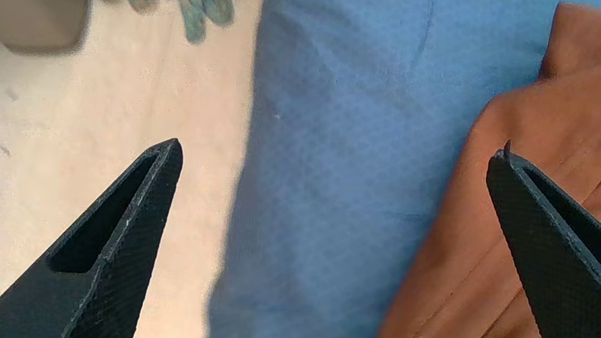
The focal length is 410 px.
How far off is point (594, 235) from whoever took this picture?
~0.086 m.
How far back from the lens is point (224, 193)?
~1.010 m.
Estimate how far from the lens point (488, 143) is.
~0.230 m.
